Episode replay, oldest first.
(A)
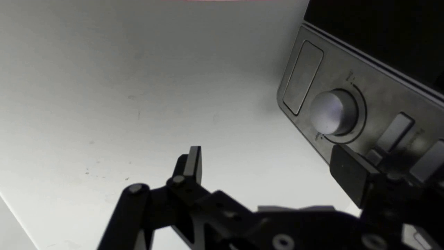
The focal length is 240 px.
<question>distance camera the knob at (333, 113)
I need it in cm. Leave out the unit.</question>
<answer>15.7</answer>
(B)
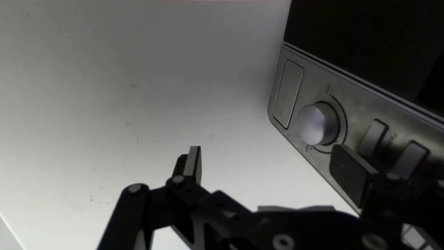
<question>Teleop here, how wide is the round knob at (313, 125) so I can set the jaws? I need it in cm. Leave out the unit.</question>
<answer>3.1</answer>
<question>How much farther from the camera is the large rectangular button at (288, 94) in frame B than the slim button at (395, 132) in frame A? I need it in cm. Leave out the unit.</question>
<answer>8.1</answer>
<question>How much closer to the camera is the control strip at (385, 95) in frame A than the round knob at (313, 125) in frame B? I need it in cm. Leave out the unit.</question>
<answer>3.5</answer>
